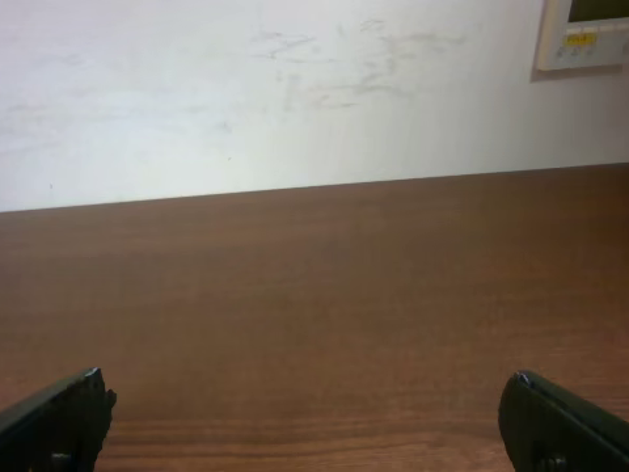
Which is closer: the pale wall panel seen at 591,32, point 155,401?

point 155,401

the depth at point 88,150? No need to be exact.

Around 23 in.

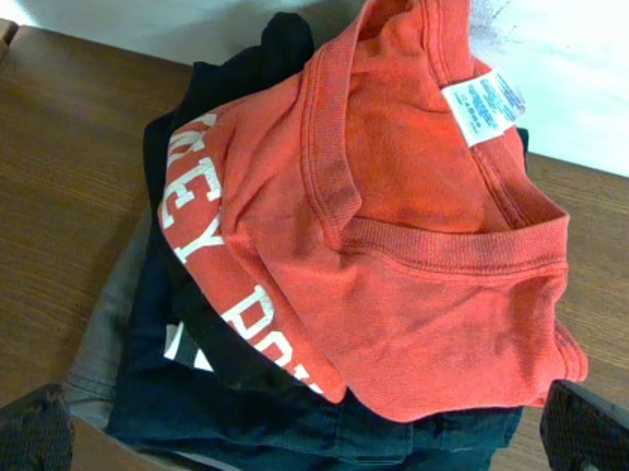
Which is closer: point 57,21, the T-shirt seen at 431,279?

the T-shirt seen at 431,279

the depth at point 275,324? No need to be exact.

Around 9 in.

